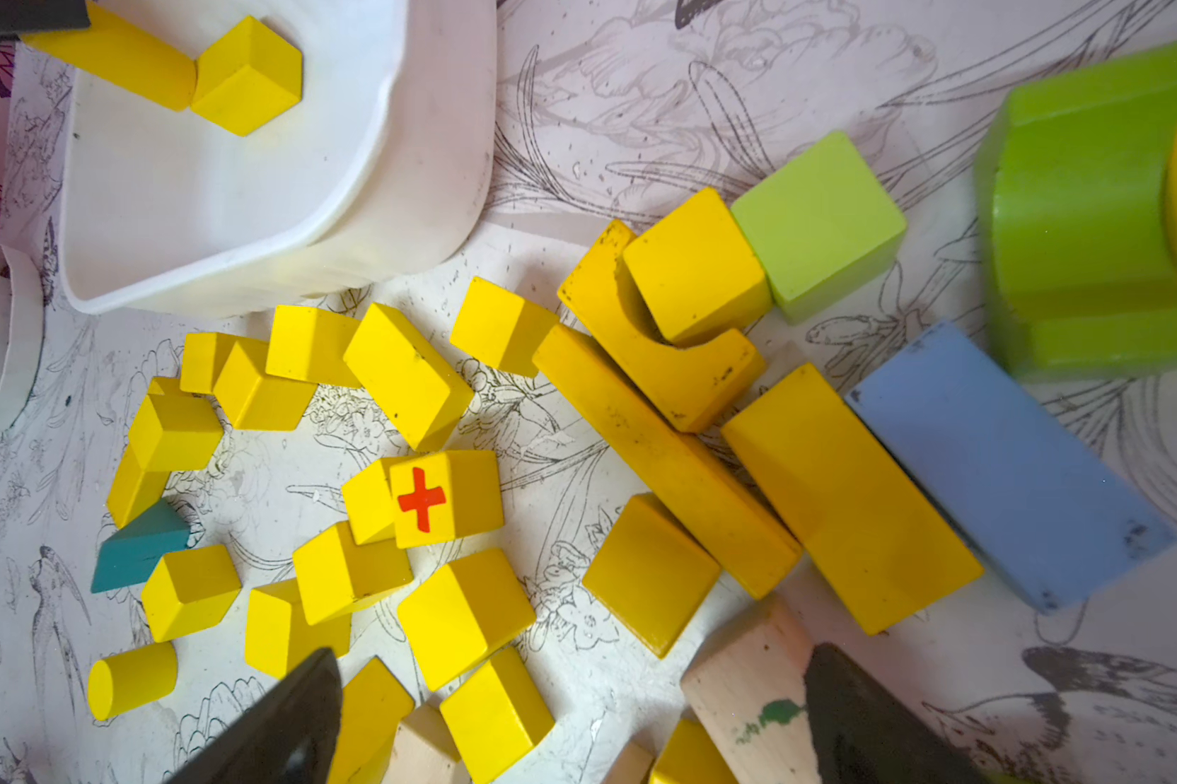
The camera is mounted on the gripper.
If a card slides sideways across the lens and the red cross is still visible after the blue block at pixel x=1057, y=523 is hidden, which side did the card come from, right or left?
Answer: Right.
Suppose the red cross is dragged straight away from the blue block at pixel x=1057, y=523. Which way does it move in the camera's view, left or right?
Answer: Left.
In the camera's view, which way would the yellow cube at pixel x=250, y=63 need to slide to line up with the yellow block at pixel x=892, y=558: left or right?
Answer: Right.
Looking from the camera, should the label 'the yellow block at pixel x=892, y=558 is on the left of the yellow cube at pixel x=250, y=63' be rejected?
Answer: Yes.
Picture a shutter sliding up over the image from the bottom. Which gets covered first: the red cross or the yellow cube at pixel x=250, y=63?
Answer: The red cross.
